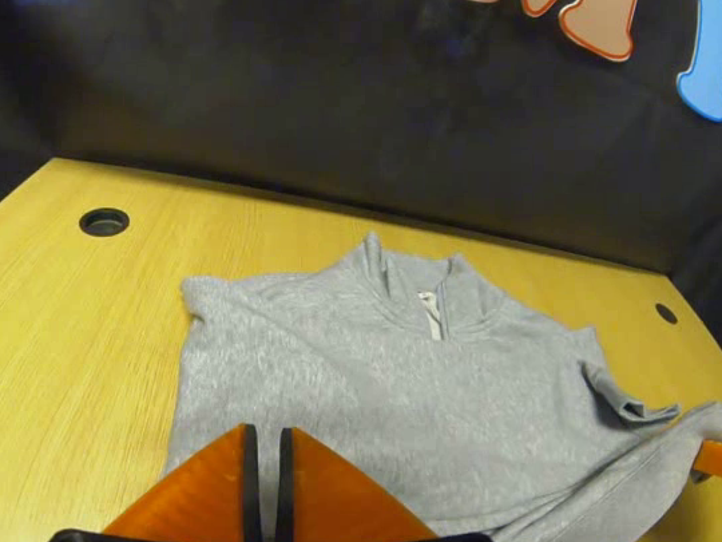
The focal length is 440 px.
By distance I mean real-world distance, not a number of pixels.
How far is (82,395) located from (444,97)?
46.2 cm

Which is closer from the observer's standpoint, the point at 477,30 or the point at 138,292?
the point at 138,292

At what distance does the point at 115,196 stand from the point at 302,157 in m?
0.221

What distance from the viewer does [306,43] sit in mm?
375

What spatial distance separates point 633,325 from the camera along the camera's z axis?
1.773 feet

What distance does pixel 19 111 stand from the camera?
0.372 m

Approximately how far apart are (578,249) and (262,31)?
0.535 meters

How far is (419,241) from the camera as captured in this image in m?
0.504

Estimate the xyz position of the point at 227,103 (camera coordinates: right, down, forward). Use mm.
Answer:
(-139, -208, 417)

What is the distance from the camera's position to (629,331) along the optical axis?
1.720ft

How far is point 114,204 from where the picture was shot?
393mm

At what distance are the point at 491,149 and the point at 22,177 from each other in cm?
61.4

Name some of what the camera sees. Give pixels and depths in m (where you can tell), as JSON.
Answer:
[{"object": "yellow wooden table", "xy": [22, 394], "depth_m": 0.199}, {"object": "grey zip-neck sweatshirt", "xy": [383, 394]}]

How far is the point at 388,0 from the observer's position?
0.346 m

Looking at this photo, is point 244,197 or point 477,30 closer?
point 477,30

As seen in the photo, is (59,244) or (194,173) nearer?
(59,244)

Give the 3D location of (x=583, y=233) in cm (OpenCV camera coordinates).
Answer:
(32.4, -5.6, 55.5)

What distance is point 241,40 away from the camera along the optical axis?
1.199ft
